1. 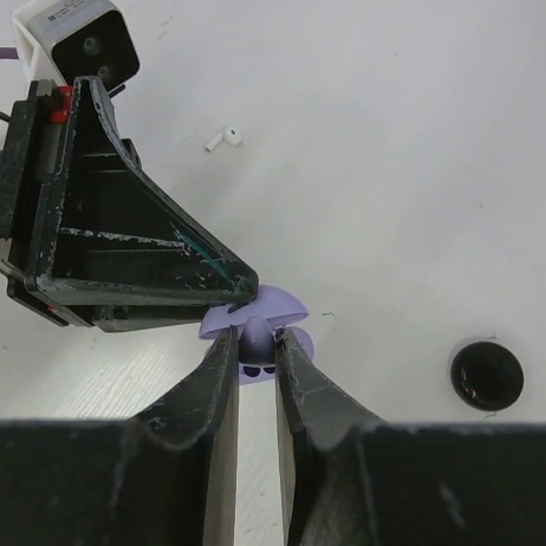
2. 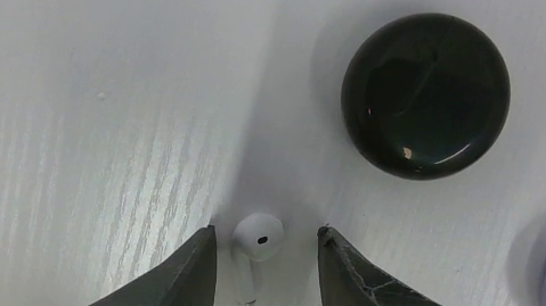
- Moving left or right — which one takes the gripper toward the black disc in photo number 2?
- right
